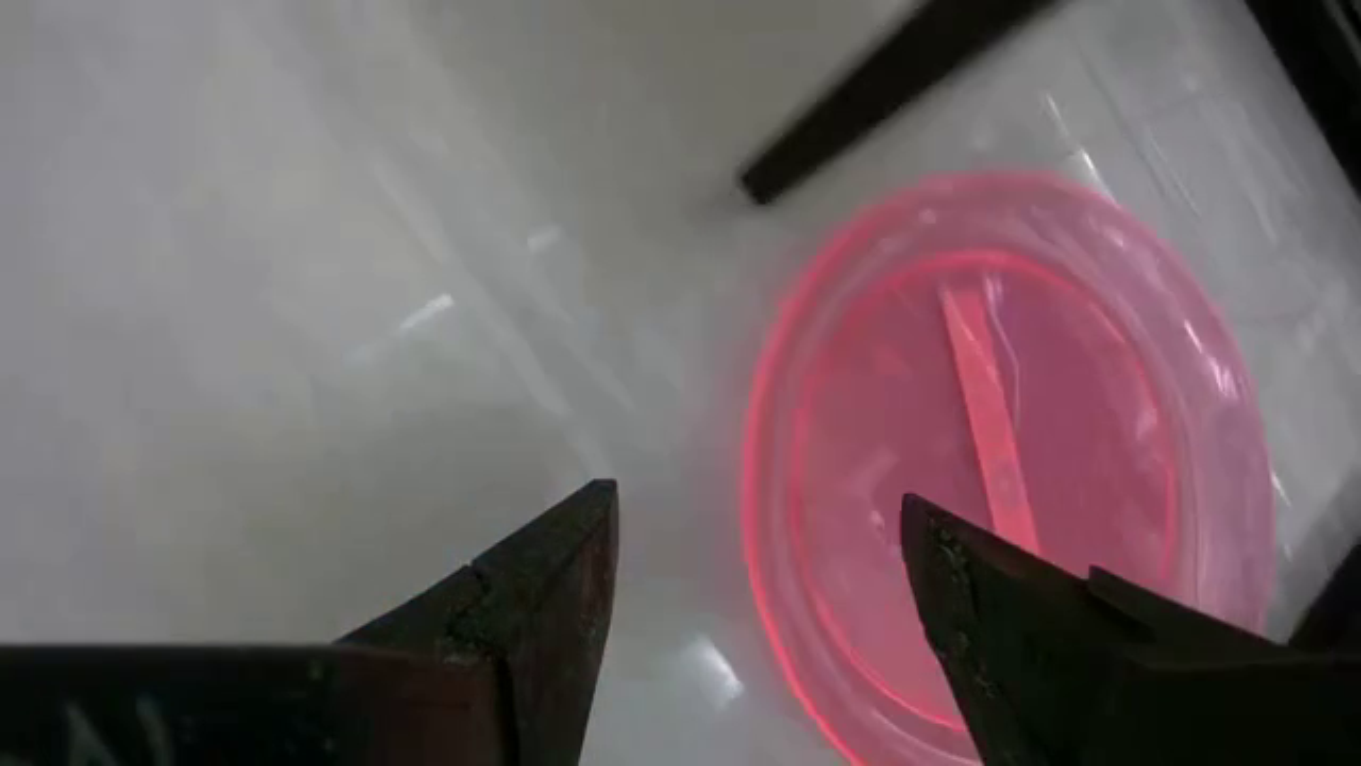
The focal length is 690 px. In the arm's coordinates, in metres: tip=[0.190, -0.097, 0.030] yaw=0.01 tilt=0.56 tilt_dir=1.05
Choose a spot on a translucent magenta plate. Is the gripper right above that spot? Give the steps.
Translucent magenta plate: pixel (1000, 445)
Where the gripper would land: (681, 494)
Error right in the picture ~ 0.082 m
Error up in the picture ~ 0.011 m
Picture right, in the arm's axes = (cos(yaw), sin(yaw)) = (cos(0.01), sin(0.01)) = (1.000, 0.010)
Picture up, in the arm's axes = (-sin(yaw), cos(yaw)) = (-0.010, 1.000)
Move = error right * picture right + error up * picture up = 0.082 * (1.000, 0.010) + 0.011 * (-0.010, 1.000) = (0.082, 0.012) m
Target = tip + move = (0.190, -0.097) + (0.082, 0.012) = (0.272, -0.085) m
Distance to move = sqrt(0.082**2 + 0.012**2) = 0.083 m
Lined up (within 0.02 m)? 0.083 >= 0.02, so no
